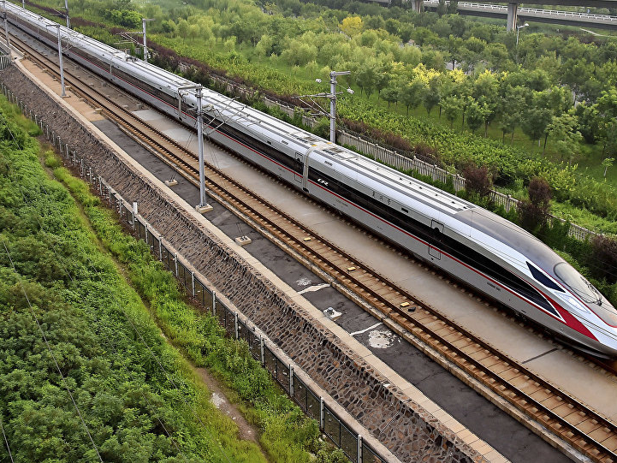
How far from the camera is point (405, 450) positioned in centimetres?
1701

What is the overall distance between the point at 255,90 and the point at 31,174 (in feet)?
72.3

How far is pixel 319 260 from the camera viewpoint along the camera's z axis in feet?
90.0

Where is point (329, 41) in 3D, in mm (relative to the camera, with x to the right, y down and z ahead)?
(2270, -20820, 73355)

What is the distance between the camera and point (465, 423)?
1806cm

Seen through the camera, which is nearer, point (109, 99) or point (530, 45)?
point (109, 99)

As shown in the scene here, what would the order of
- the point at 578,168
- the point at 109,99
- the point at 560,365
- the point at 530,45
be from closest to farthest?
1. the point at 560,365
2. the point at 578,168
3. the point at 109,99
4. the point at 530,45

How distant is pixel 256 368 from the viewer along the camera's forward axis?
20796mm

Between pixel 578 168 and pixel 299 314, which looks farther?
pixel 578 168

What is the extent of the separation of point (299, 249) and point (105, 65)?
3885 cm

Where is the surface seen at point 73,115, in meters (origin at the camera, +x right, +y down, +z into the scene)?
(-16.17, -7.95, 46.97)

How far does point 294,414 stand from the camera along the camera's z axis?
1853 centimetres

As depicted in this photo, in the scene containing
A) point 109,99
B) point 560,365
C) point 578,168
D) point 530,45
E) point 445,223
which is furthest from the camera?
point 530,45

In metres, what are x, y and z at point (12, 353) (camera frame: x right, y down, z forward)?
(-8.15, 3.35, 18.89)

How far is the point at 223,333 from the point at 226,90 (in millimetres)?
34898

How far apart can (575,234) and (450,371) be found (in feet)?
38.3

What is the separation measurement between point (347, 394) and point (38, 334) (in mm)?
9093

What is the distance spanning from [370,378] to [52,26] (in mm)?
66467

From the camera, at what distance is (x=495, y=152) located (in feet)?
130

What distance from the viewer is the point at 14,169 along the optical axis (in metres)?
35.6

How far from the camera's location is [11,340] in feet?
63.1

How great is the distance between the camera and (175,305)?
24858 mm

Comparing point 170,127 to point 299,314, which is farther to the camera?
point 170,127
